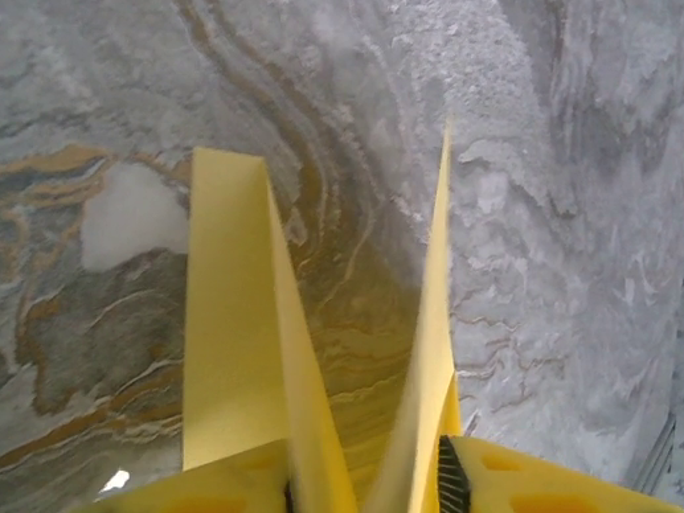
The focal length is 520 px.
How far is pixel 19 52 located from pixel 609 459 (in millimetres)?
426

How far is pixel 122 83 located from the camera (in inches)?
3.47

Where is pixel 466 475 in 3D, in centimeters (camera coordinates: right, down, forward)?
(1.7, 3.1, 7.1)

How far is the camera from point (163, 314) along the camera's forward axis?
9.7cm

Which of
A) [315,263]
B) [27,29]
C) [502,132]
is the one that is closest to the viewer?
[27,29]

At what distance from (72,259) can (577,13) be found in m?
0.238

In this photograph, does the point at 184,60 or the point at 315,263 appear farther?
the point at 315,263

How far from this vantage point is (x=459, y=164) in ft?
0.555

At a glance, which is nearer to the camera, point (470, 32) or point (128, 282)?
point (128, 282)

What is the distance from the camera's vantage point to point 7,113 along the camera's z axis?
0.077 meters

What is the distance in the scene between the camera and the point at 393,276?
0.149 meters

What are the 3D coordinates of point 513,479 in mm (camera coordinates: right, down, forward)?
(24, 31, 69)

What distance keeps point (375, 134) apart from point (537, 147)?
0.355 feet

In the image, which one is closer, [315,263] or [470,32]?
[315,263]

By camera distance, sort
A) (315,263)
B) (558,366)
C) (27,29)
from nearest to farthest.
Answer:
1. (27,29)
2. (315,263)
3. (558,366)

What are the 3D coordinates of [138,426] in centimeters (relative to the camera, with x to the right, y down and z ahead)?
(-3.7, 3.1, 9.6)

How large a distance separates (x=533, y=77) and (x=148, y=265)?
0.173 m

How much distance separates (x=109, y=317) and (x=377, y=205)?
74mm

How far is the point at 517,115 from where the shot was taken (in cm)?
19.7

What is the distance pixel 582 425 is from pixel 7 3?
335 mm

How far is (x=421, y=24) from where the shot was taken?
0.147m

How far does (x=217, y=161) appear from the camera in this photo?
102 millimetres

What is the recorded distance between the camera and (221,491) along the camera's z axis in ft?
0.227
